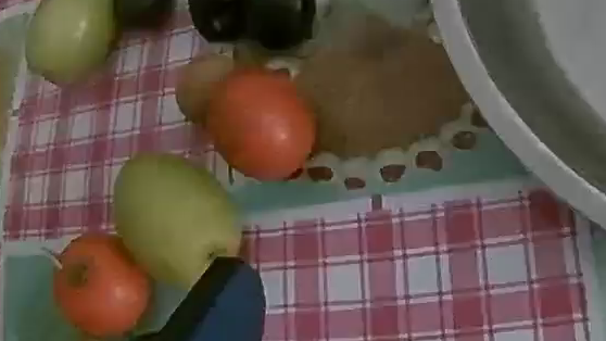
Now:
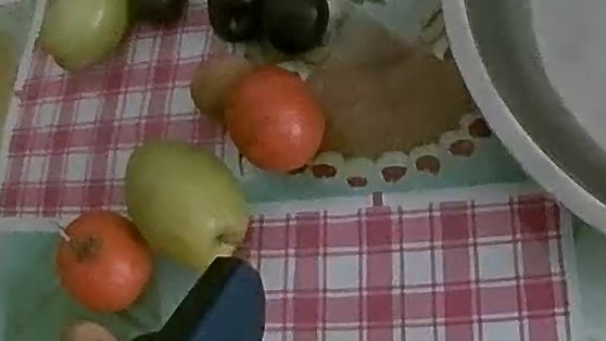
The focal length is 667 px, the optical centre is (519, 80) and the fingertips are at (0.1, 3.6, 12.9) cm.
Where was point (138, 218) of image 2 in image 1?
[128, 240]
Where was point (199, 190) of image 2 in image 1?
[185, 205]
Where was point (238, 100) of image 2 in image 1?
[220, 106]
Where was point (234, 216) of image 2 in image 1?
[223, 231]
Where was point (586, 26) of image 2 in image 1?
out of view
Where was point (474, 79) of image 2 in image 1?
[464, 65]
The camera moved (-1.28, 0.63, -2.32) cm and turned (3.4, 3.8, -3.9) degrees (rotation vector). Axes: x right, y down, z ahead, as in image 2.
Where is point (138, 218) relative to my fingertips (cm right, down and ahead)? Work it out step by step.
Match in image 1: (128, 240)
Lens distortion: too large to triangulate
Estimated depth ≈ 19.6 cm
Right of the camera ≈ -12.9 cm
Down from the camera ≈ 4.7 cm
Offset = (right, down, depth) − fingertips = (-12.9, 4.7, 19.6) − (0.1, 3.6, 12.9) = (-13.0, 1.1, 6.7) cm
If I closed now, would that point be between the fingertips? no
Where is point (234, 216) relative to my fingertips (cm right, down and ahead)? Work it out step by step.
Match in image 1: (223, 231)
Lens distortion: large, but it has little effect on this depth
Without the rotation = (223, 231) rotated by (-3.4, -3.8, 3.9) degrees = (152, 256)
Shift in x = 152 − 234 = -82 px
Pixels from centre = 152 − 519 = -367 px
Depth = (focal length × move right − pixels from centre × move ahead) ÷ shift = (667 × (-1.28) − (-367) × (-2.32)) ÷ (-82) = (-853.76 − 851.44) ÷ (-82) = -1705.2 ÷ (-82) = 20.8 cm
Right of the camera ≈ -9.6 cm
Down from the camera ≈ 4.6 cm
Offset = (right, down, depth) − fingertips = (-9.6, 4.6, 20.8) − (0.1, 3.6, 12.9) = (-9.7, 1.0, 7.9) cm
If I closed now, would that point be between the fingertips? no
